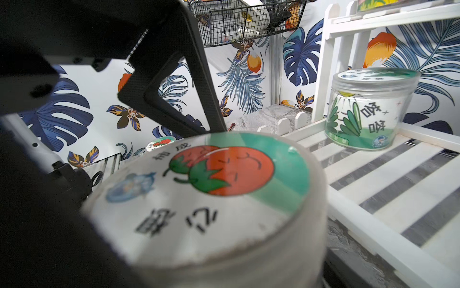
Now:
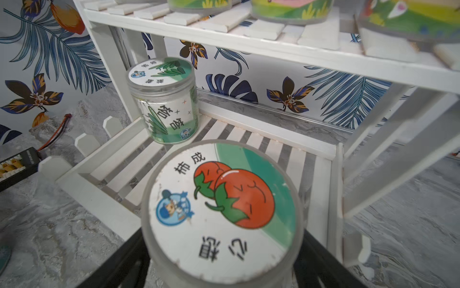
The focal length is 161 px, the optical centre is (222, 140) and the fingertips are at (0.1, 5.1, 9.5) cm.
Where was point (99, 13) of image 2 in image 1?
[349, 22]
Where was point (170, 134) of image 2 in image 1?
[362, 136]
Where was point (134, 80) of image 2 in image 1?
[346, 78]
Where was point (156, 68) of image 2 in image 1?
[366, 73]
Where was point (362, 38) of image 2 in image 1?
out of view
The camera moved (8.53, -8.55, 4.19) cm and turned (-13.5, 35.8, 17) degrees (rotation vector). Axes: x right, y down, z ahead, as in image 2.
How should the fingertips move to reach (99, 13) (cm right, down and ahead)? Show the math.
Same point in image 1: (349, 22)
Lens distortion: small
Corrected for the turn = (349, 22) rotated by (13.5, -35.8, -17) degrees = (199, -36)
Disparity in x = 199 - 99 = 100 px
Pixels from centre = 199 - 222 = -23 px
Depth = (focal length · move right - pixels from centre · move ahead) / disparity = (161 · 8.53 - (-23) · 4.19) / 100 = (1373.33 - (-96.37)) / 100 = 1469.7 / 100 = 14.7 cm
Right of the camera ≈ -11.3 cm
Down from the camera ≈ -10.9 cm
From the fingertips = (right, down, depth) - fingertips = (-11.3, -10.9, 14.7) - (0.1, 5.1, 9.5) = (-11.4, -16.0, 5.2) cm
Between the fingers? no
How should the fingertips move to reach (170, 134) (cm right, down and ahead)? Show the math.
Same point in image 1: (362, 136)
Lens distortion: small
Corrected for the turn = (362, 136) rotated by (13.5, -35.8, -17) degrees = (230, 82)
Disparity in x = 230 - 170 = 60 px
Pixels from centre = 230 - 222 = 8 px
Depth = (focal length · move right - pixels from centre · move ahead) / disparity = (161 · 8.53 - 8 · 4.19) / 60 = (1373.33 - 33.52) / 60 = 1339.81 / 60 = 22.3 cm
Right of the camera = (x - centre x) · depth / focal length = (170 - 222) · 22.3 / 161 = -7.2 cm
Down from the camera = (y - centre y) · depth / focal length = (134 - 140) · 22.3 / 161 = -0.8 cm
From the fingertips = (right, down, depth) - fingertips = (-7.2, -0.8, 22.3) - (0.1, 5.1, 9.5) = (-7.3, -5.9, 12.8) cm
Between the fingers? no
